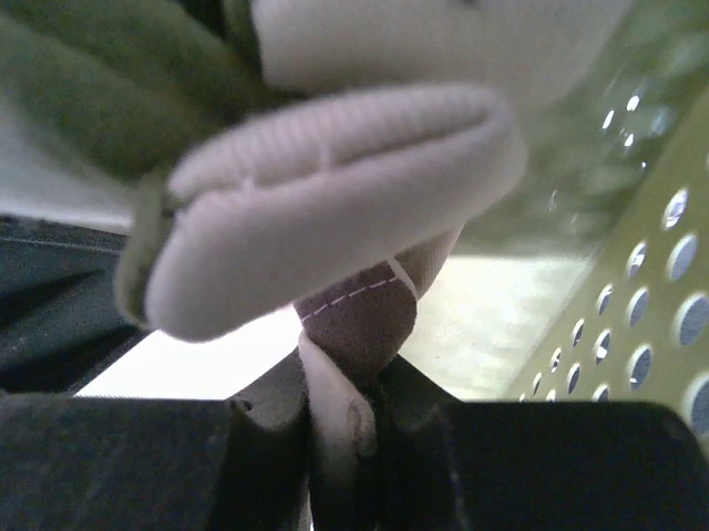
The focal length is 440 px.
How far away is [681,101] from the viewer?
0.095 metres

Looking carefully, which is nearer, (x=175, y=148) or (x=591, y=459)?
(x=591, y=459)

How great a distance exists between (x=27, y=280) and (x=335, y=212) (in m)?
0.085

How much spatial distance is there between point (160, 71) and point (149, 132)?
1.2cm

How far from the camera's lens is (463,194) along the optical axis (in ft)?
0.291

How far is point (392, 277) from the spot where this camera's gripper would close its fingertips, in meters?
0.061

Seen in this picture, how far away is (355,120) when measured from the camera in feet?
0.291

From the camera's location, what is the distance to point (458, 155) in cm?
8.7

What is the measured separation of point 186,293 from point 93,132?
0.119 ft

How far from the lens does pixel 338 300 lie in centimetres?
9.2

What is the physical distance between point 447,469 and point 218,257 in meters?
0.064

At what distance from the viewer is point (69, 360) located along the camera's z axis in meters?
0.122

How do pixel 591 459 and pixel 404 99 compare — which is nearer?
pixel 591 459

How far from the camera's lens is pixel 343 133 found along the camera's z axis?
88 millimetres

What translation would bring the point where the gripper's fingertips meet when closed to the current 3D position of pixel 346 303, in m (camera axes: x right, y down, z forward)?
(0.001, -0.013, -0.058)

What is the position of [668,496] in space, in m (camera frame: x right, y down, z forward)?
(0.021, 0.015, 0.029)

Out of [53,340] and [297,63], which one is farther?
[53,340]

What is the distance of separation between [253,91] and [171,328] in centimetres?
5.4

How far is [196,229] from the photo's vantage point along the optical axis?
8.3cm

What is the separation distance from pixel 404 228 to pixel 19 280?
3.85 inches

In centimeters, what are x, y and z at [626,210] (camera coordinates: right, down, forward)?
(7.3, -1.6, 11.6)

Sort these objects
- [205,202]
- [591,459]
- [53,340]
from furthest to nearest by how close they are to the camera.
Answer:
1. [53,340]
2. [205,202]
3. [591,459]

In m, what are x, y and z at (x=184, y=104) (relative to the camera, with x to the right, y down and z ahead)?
(-0.036, -0.035, 0.090)

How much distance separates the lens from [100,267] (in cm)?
12.0

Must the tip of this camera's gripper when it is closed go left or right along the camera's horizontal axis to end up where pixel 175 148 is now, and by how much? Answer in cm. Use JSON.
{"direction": "left", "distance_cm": 3.5}

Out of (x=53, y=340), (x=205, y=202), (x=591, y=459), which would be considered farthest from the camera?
(x=53, y=340)
